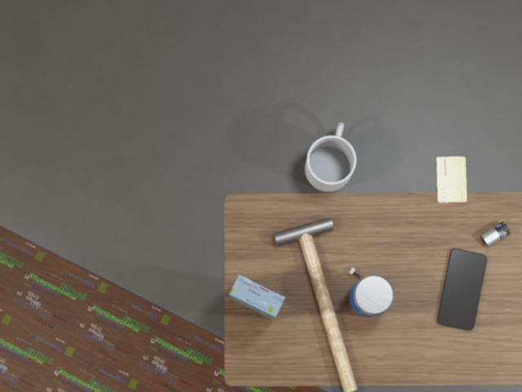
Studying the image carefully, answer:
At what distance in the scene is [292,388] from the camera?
3.217 metres

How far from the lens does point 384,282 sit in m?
2.406

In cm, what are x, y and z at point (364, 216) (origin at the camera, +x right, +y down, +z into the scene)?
(19.7, 3.8, 253.1)

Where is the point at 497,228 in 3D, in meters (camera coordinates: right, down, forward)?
(0.443, 0.060, 2.506)

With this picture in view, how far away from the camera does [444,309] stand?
2.502 meters

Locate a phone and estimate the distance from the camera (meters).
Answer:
(462,289), 2.507 meters

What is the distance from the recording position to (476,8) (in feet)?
8.475

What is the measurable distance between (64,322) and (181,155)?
853 millimetres

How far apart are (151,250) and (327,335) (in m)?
0.368

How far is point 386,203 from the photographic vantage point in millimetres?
2534

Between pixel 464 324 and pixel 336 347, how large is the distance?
0.245m

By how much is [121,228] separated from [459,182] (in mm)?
648

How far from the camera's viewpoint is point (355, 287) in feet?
7.900

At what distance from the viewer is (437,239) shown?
8.289 ft

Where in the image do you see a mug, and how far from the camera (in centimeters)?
(330, 162), 254.0 centimeters

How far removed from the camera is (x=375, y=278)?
240.7cm
